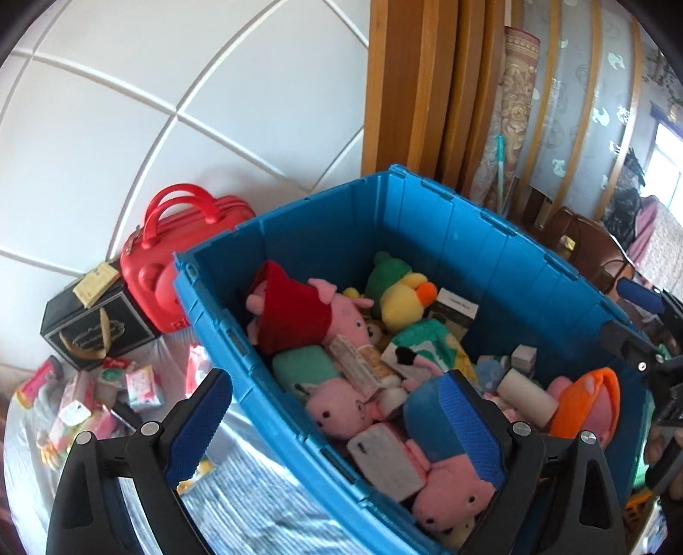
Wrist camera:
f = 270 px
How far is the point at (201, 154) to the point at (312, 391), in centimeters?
52.5 centimeters
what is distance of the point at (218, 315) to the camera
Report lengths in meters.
0.219 meters
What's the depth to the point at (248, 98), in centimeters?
47.1 centimeters
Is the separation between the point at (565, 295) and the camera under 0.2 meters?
No
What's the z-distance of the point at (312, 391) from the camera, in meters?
0.328 meters
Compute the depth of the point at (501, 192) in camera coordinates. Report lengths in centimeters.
98.6 centimeters
